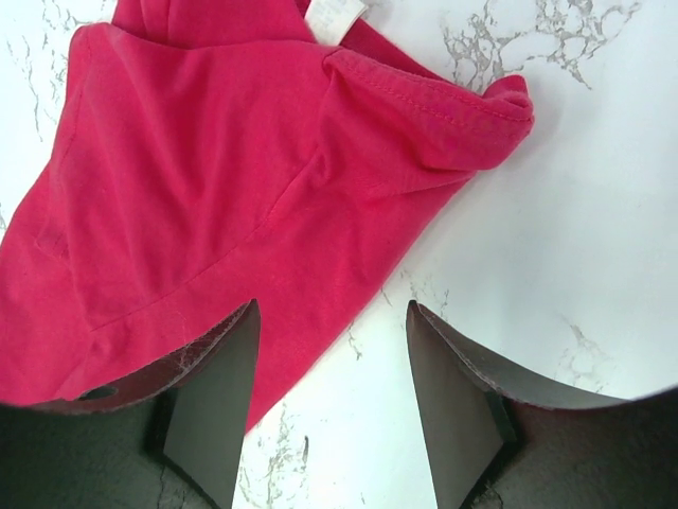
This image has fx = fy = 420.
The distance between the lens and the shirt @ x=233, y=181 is 8.6 inches.
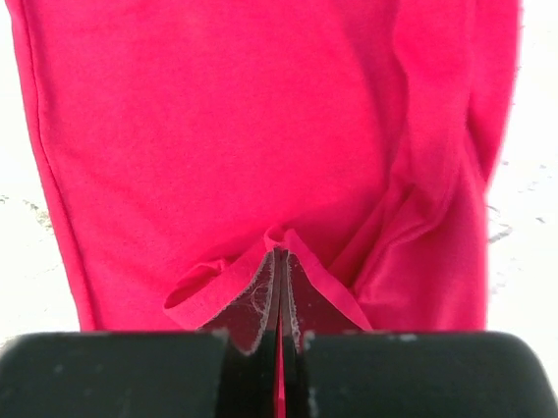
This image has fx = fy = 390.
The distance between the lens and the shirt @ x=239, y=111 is 7.2 inches.
